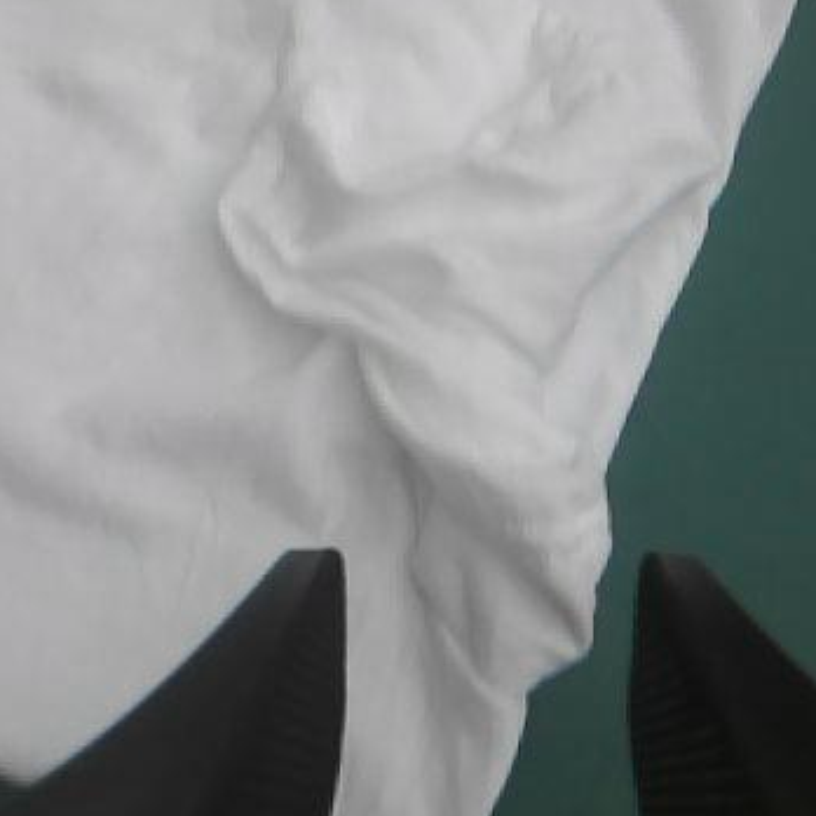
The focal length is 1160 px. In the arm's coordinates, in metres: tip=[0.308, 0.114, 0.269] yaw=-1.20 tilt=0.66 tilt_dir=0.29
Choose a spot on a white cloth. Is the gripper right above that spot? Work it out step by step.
White cloth: pixel (223, 191)
Going straight down, the gripper lands at: (430, 660)
Error right in the picture ≈ -0.061 m
Error up in the picture ≈ 0.122 m
Picture right, in the arm's axes = (cos(yaw), sin(yaw)) = (cos(-1.20), sin(-1.20)) = (0.362, -0.932)
Picture up, in the arm's axes = (-sin(yaw), cos(yaw)) = (0.932, 0.362)
Move = error right × picture right + error up × picture up = -0.061 × (0.362, -0.932) + 0.122 × (0.932, 0.362) = (0.092, 0.101) m
Target = tip + move = (0.308, 0.114) + (0.092, 0.101) = (0.400, 0.215) m
Length of the move = √(0.092² + 0.101²) = 0.137 m
Lined up (within 0.02 m)? 0.137 ≥ 0.02, so no
